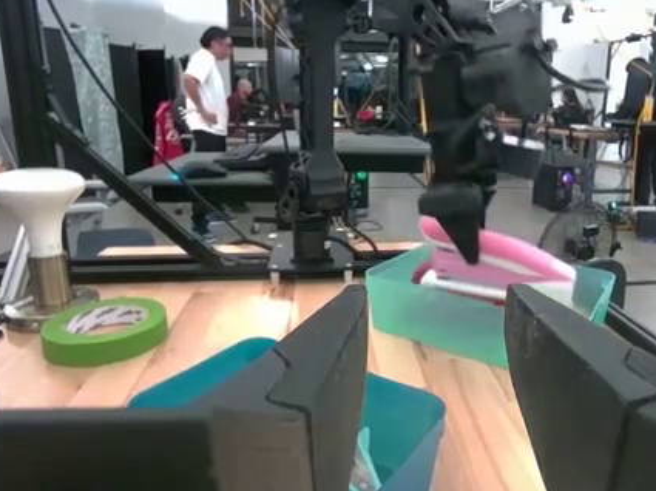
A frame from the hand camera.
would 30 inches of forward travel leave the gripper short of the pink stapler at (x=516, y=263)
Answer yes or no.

no

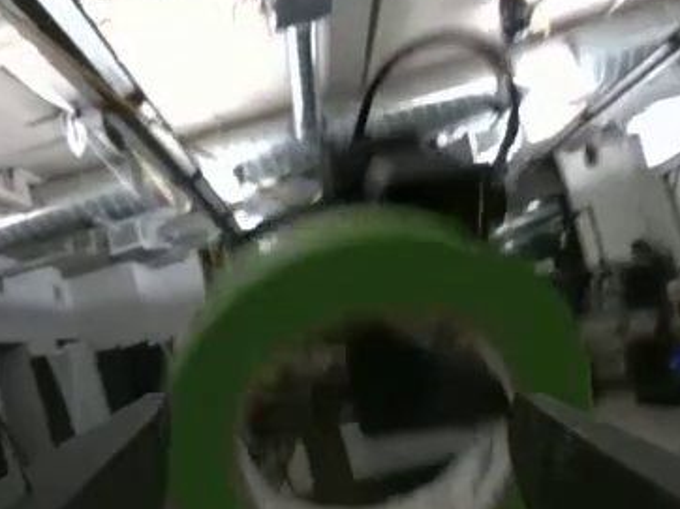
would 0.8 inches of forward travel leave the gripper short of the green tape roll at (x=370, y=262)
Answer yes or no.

yes

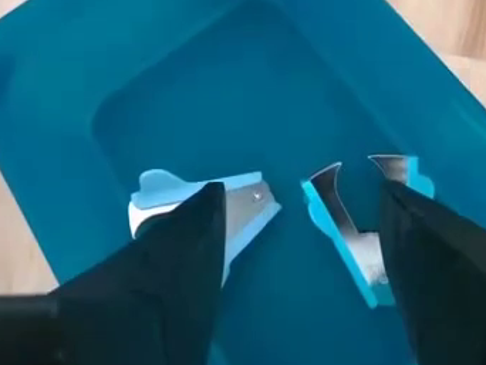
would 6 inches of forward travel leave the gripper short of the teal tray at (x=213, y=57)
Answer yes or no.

no

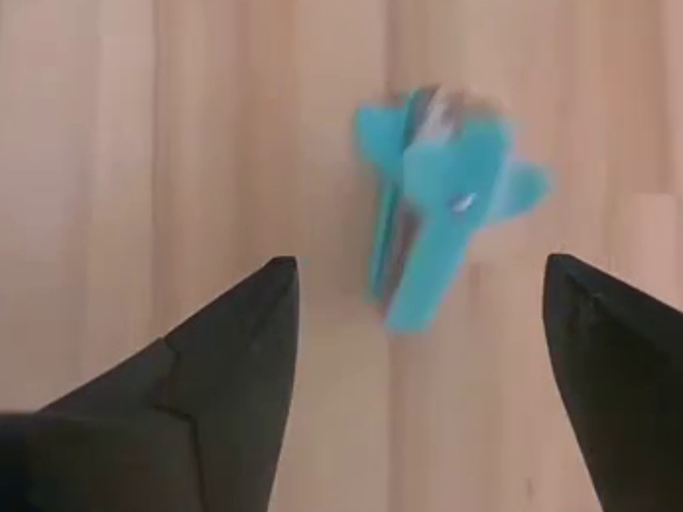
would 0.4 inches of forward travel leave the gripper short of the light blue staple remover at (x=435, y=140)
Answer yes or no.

yes

